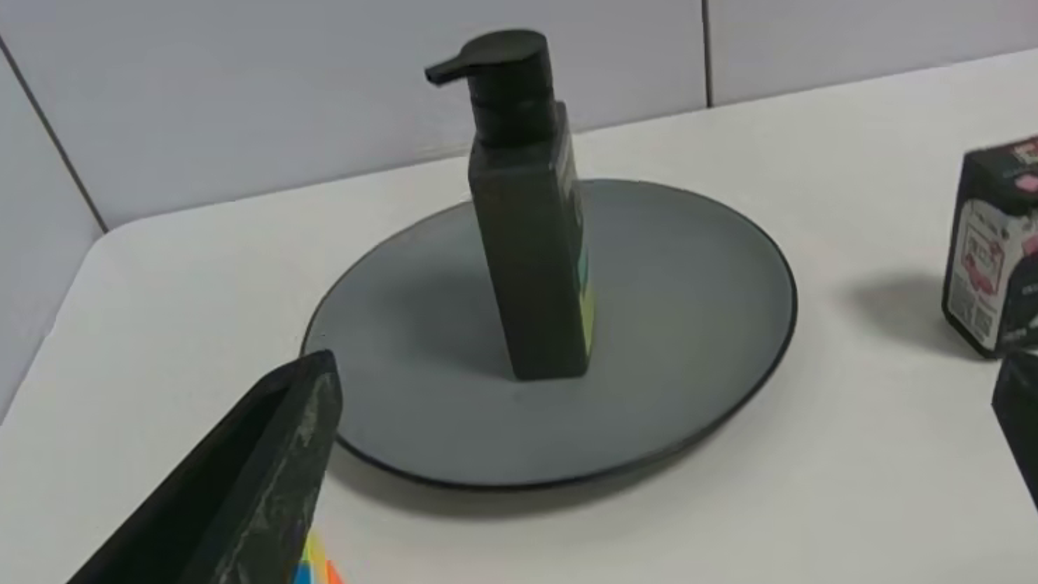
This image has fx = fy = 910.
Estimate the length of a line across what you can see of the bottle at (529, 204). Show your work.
True span ~ 14.4 cm
Edges: (480, 37), (579, 376)
Apparent span = sqrt((579 - 480)**2 + (376 - 37)**2) = 353 px
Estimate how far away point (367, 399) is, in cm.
39.8
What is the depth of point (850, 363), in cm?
39.1
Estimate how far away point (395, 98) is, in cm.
57.5
